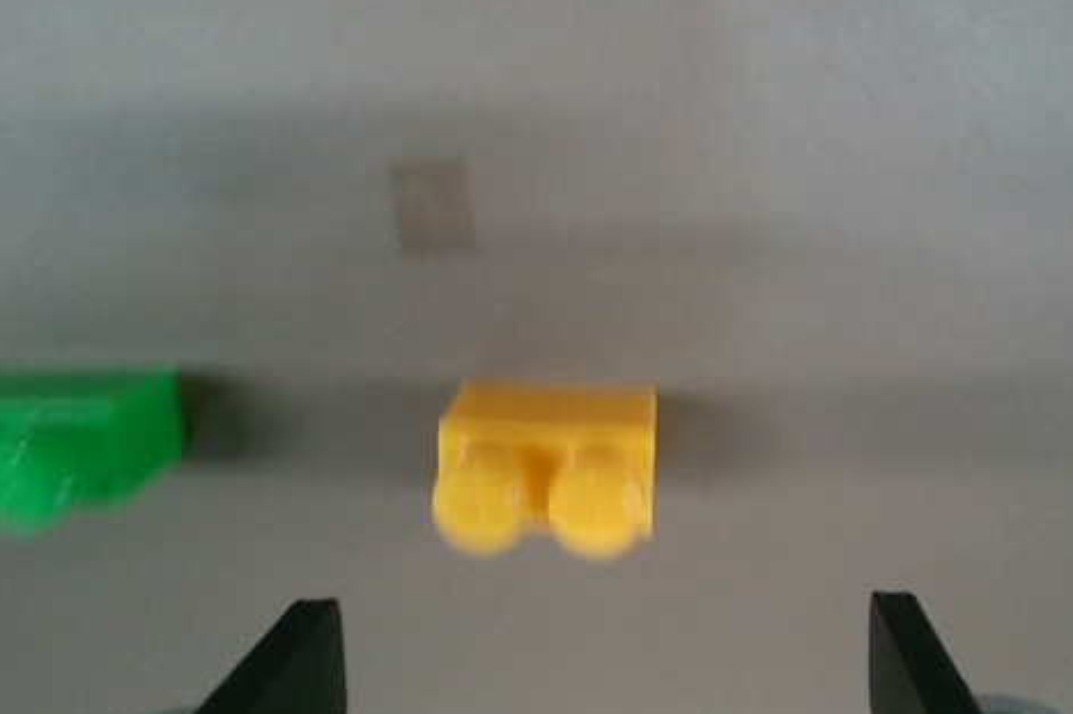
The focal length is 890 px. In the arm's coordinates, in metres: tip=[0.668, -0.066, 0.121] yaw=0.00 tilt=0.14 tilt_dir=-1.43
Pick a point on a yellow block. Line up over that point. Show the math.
Yellow block: pixel (543, 464)
Spot straight below the gripper: (627, 378)
Offset right in the image ≈ -0.024 m
Offset up in the image ≈ -0.014 m
Image right, in the arm's axes = (cos(yaw), sin(yaw)) = (cos(0.00), sin(0.00)) = (1.000, 0.000)
Image up, in the arm's axes = (-sin(yaw), cos(yaw)) = (0.000, 1.000)
Move = offset right × image right + offset up × image up = -0.024 × (1.000, 0.000) + (-0.014) × (0.000, 1.000) = (-0.024, -0.014) m
New position = tip + move = (0.668, -0.066) + (-0.024, -0.014) = (0.644, -0.080) m
Distance to move = √((-0.024)² + (-0.014)²) = 0.028 m
Lined up before the move (within 0.02 m)? 0.028 ≥ 0.02, so no
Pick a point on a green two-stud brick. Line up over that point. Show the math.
Green two-stud brick: pixel (51, 441)
Spot straight below the gripper: (627, 378)
Offset right in the image ≈ -0.156 m
Offset up in the image ≈ 0.002 m
Image right, in the arm's axes = (cos(yaw), sin(yaw)) = (cos(0.00), sin(0.00)) = (1.000, 0.000)
Image up, in the arm's axes = (-sin(yaw), cos(yaw)) = (0.000, 1.000)
Move = offset right × image right + offset up × image up = -0.156 × (1.000, 0.000) + 0.002 × (0.000, 1.000) = (-0.156, 0.002) m
New position = tip + move = (0.668, -0.066) + (-0.156, 0.002) = (0.512, -0.064) m
Distance to move = √((-0.156)² + 0.002²) = 0.156 m
Lined up before the move (within 0.02 m)? 0.156 ≥ 0.02, so no
